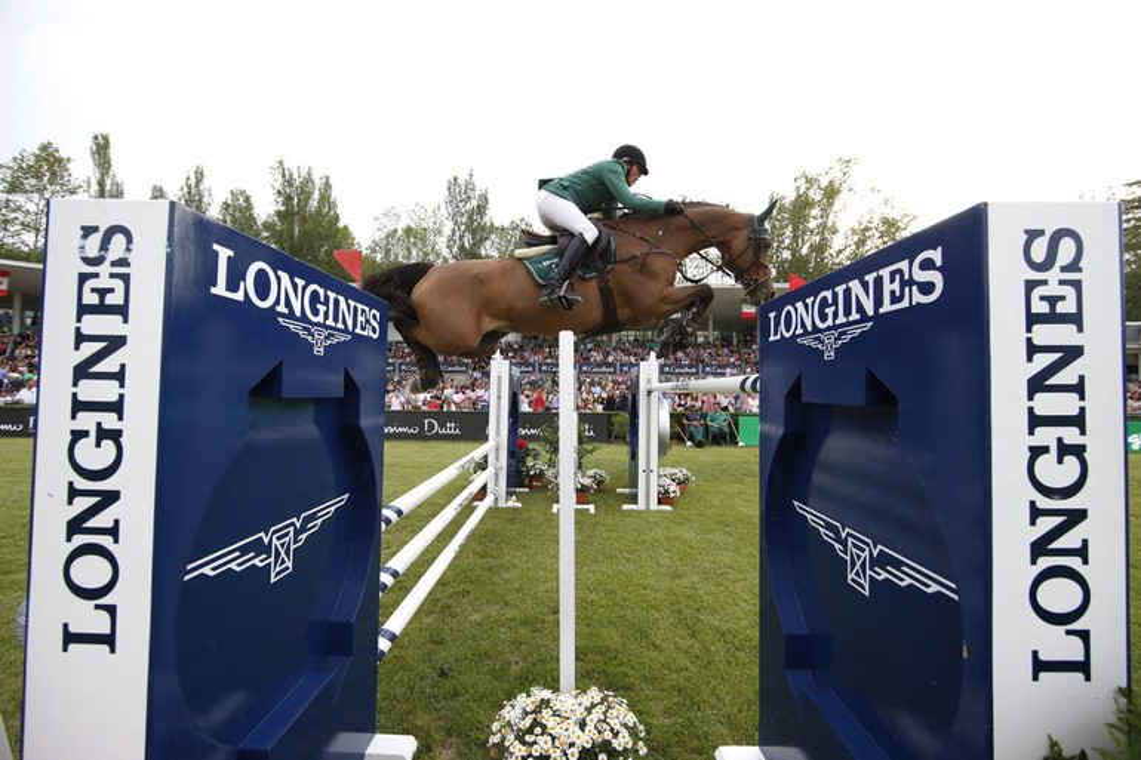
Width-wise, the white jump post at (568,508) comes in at 0.07 m.
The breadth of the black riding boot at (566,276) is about 0.23 m.
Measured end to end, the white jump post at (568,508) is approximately 1.73 m.
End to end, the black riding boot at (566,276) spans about 0.46 m.
